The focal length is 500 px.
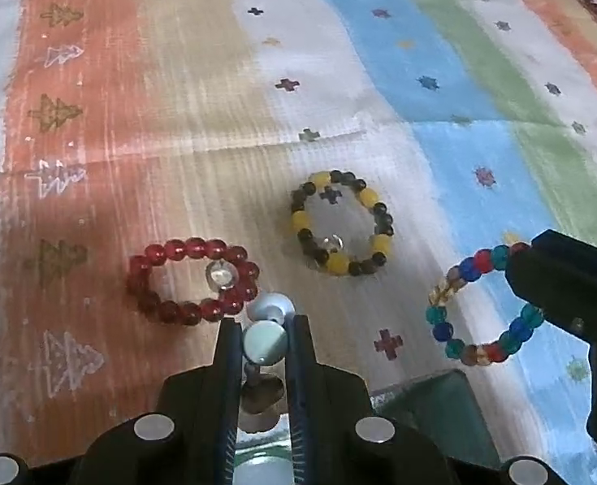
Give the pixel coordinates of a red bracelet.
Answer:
(193, 283)

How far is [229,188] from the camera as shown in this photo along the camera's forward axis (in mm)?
338

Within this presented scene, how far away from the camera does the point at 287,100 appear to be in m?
0.393

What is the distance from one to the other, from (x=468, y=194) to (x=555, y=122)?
7.41 inches

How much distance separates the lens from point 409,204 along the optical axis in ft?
1.184

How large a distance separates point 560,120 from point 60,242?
1.605ft

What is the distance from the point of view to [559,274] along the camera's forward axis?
5.56 inches

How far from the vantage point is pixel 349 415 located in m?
0.087

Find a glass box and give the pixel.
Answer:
(449, 400)

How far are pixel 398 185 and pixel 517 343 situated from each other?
22.1 centimetres

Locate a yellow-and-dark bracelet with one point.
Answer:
[341,223]

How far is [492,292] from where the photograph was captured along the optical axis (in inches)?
13.08

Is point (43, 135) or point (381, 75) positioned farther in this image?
point (381, 75)

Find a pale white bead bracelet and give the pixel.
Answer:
[264, 339]

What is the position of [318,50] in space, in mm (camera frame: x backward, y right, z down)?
(-438, 21, -176)

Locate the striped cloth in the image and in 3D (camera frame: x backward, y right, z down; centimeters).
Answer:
(124, 100), at (-36.0, -13.4, -11.0)

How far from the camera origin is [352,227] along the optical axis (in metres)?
0.342

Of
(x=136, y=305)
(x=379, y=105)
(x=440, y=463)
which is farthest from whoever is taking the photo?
(x=379, y=105)

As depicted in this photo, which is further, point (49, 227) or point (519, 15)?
point (519, 15)

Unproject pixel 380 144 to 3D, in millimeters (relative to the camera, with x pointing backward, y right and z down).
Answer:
(-386, 65, -77)

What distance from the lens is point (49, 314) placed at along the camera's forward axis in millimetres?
259

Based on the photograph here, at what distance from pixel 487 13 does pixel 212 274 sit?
1.673 ft
